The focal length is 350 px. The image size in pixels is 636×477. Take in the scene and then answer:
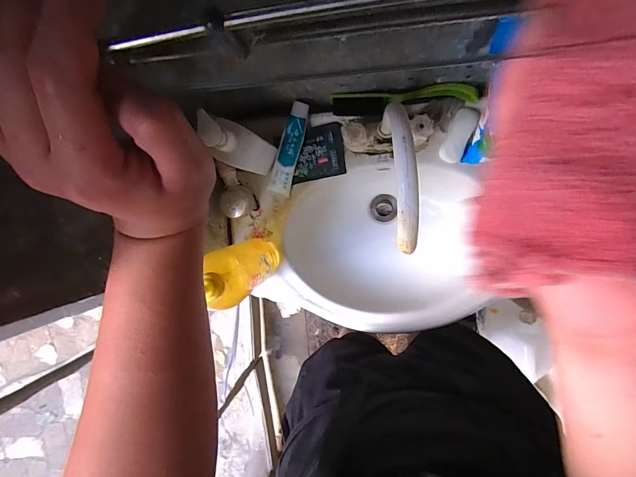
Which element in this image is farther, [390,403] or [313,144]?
[313,144]

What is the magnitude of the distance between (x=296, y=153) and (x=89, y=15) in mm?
491

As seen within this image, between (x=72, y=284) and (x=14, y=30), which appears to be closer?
(x=14, y=30)

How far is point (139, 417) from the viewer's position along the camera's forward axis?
8.86 inches

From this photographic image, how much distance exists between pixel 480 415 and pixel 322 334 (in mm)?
1059

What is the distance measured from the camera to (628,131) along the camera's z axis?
13.4cm

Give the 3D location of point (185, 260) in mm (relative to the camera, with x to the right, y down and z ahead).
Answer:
(-90, 15, 236)

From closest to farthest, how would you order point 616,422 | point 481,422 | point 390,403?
point 616,422 → point 481,422 → point 390,403

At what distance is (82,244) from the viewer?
13.37 inches

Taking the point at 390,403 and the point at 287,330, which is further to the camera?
the point at 287,330

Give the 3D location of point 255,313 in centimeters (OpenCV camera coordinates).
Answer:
(-24.0, 28.8, 134.3)

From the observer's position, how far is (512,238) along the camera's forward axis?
5.37 inches

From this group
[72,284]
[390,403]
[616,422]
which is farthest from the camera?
[390,403]

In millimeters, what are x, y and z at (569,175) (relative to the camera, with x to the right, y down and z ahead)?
(94, -24, 130)

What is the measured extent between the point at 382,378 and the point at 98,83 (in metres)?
0.485

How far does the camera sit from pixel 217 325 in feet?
4.935

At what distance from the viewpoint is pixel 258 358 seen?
4.444 ft

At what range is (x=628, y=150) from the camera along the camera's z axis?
13.3 centimetres

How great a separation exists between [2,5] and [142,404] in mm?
218

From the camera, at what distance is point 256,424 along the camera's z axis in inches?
50.19

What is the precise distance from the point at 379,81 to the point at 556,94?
444 millimetres

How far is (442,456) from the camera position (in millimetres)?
334

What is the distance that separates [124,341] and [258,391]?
1.193 meters
